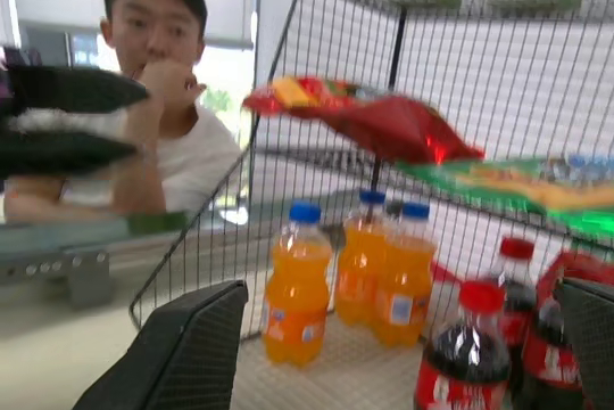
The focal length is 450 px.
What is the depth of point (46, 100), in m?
0.264
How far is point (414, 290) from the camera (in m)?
0.484
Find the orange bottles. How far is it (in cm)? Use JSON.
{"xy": [297, 284], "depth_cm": 42.3}
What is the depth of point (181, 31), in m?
0.800
